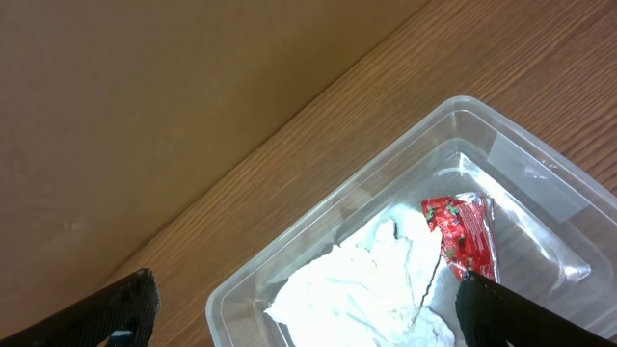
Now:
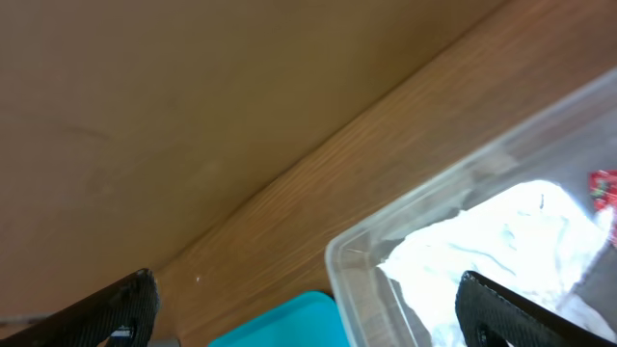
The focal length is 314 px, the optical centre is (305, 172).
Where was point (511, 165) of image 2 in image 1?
[368, 200]
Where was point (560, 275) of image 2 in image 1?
[411, 290]
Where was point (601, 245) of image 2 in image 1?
[435, 260]
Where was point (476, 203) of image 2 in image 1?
[346, 237]
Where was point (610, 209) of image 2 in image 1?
[438, 229]
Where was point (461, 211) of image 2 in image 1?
[334, 246]
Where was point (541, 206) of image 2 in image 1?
[394, 233]
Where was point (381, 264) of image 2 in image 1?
[268, 309]
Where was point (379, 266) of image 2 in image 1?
[266, 311]
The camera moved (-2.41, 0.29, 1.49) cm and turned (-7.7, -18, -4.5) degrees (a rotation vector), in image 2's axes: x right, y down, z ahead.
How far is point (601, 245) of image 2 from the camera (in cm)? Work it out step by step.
In image 1: (435, 260)
Lens distortion: small
Without the rotation = (435, 260) rotated by (7.7, 18, 4.5) degrees = (558, 245)
Disparity in x = 558 - 601 = -43 px
Pixels from centre = 558 - 305 = 253 px
Depth = (focal length · move right - pixels from centre · move ahead) / disparity = (314 · (-2.41) - 253 · 1.49) / (-43) = (-756.74 - 376.97) / (-43) = -1133.71 / (-43) = 26.4 cm
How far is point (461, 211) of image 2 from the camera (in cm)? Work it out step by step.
In image 1: (334, 246)
Lens distortion: small
Without the rotation = (334, 246) rotated by (7.7, 18, 4.5) degrees = (433, 213)
Disparity in x = 433 - 461 = -28 px
Pixels from centre = 433 - 305 = 128 px
Depth = (focal length · move right - pixels from centre · move ahead) / disparity = (314 · (-2.41) - 128 · 1.49) / (-28) = (-756.74 - 190.72) / (-28) = -947.46 / (-28) = 33.8 cm
